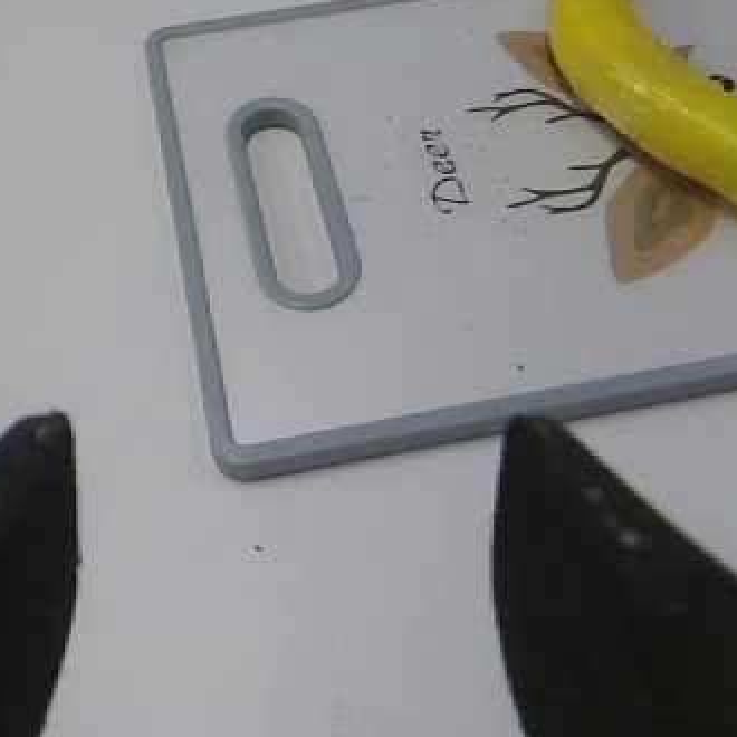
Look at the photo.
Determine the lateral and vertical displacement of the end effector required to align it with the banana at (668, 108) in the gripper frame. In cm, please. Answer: 15.0 cm right, then 4.0 cm down.
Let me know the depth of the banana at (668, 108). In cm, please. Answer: 42.1 cm.
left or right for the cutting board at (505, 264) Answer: Right.
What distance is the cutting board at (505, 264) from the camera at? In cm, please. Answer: 42.2 cm.
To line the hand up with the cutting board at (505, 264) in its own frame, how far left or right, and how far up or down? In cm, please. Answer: 8.8 cm right, then 9.6 cm down.
